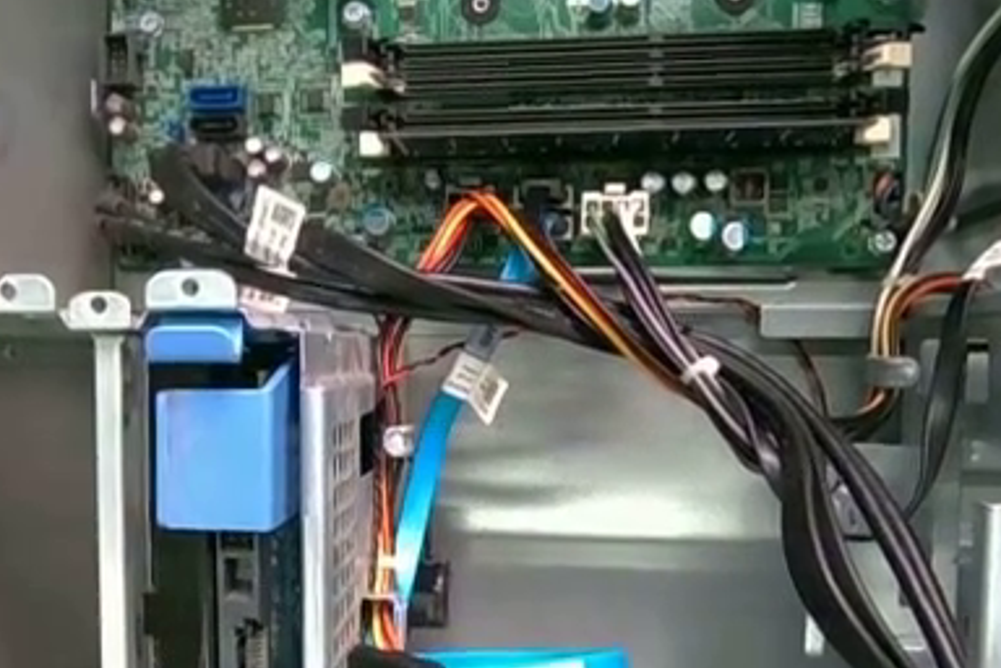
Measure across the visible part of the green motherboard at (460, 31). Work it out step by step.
Real size ≈ 23.8 cm
Endpoints: (113, 31), (905, 31)
Size in the image = 905 − 113 = 792 px
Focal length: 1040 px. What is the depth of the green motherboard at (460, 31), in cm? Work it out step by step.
Depth = focal length × real size ÷ size in the image = 1040 × 23.8 ÷ 792 = 31.3 cm
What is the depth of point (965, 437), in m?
0.255
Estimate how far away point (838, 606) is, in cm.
21.0
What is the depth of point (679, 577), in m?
0.335
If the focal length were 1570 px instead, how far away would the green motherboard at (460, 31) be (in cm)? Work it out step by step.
Depth = focal length × real size ÷ size in the image = 1570 × 23.8 ÷ 792 = 47.2 cm
